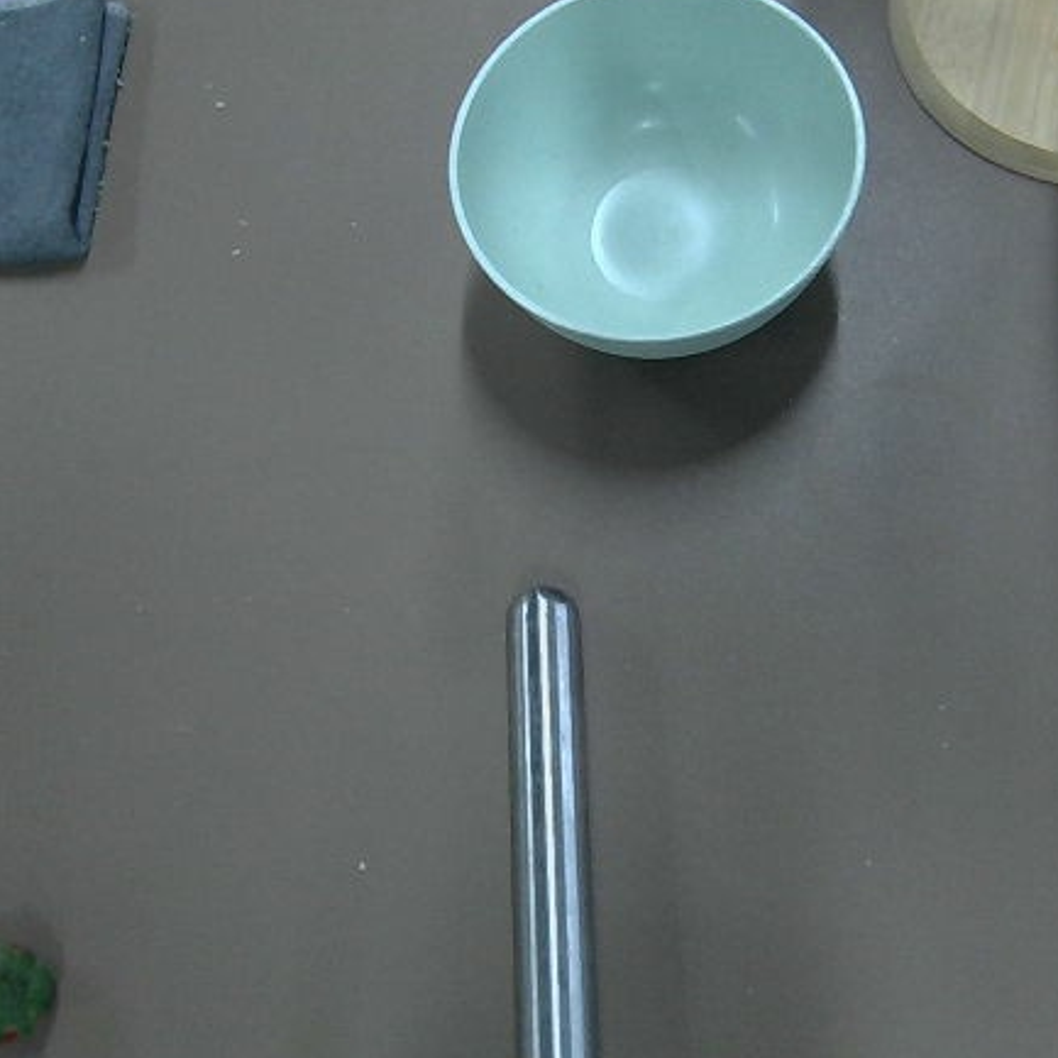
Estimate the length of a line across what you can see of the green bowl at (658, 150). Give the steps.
Physical size ≈ 13.1 cm
Edges: (517, 301), (801, 18)
Apparent size = √((801 - 517)² + (301 - 18)²) = 401 px
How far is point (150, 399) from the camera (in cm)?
42.2
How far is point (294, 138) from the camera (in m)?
0.45
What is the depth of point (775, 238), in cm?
39.3
